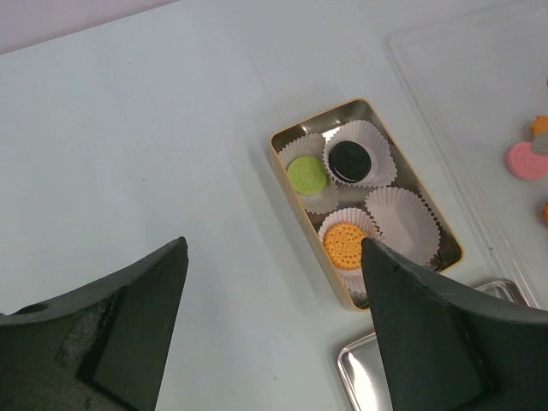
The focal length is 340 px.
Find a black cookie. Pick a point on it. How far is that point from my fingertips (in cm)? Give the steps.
Where the fingertips would meet: pixel (272, 248), depth: about 14.9 cm
Black cookie: pixel (348, 157), depth: about 35.6 cm
Forward = object depth - fingertip depth = 35.6 - 14.9 = 20.7 cm
Right of the fingertips: about 7.9 cm
Down from the fingertips: about -7.1 cm
Total distance = sqrt(forward^2 + right^2 + down^2) = sqrt(20.7^2 + 7.9^2 + (-7.1)^2) = 23.3 cm
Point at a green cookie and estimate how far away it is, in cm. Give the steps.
Pixel: (306, 173)
Edge pixels: (299, 157), (316, 192)
Apparent size = sqrt((316 - 299)^2 + (192 - 157)^2) = 39 px
True size: about 4.4 cm
Distance from the camera = focal length * true size / apparent size = 340 * 4.4 / 39 = 38.4 cm
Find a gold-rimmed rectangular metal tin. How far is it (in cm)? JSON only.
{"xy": [358, 109], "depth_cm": 35.3}
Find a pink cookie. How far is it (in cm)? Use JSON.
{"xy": [526, 164], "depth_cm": 36.4}
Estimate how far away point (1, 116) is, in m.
0.40
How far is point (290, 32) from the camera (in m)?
0.43
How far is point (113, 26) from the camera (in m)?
0.44
